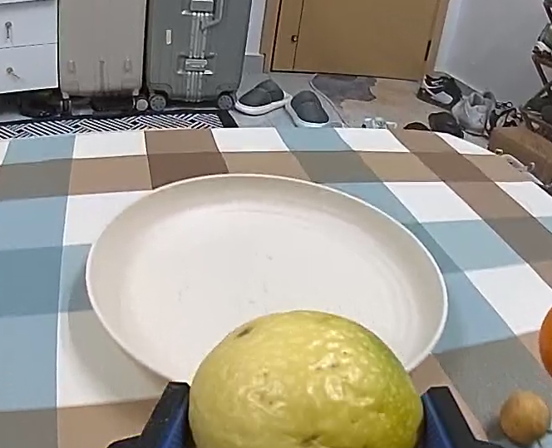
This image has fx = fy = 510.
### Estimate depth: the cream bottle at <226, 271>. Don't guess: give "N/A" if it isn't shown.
N/A

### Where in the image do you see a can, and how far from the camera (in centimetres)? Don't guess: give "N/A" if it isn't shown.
N/A

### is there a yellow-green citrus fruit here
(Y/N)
Y.

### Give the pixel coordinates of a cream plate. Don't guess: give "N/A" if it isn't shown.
<156, 273>

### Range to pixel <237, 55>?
Around 171.9 cm.

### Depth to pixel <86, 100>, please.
Around 166.9 cm.

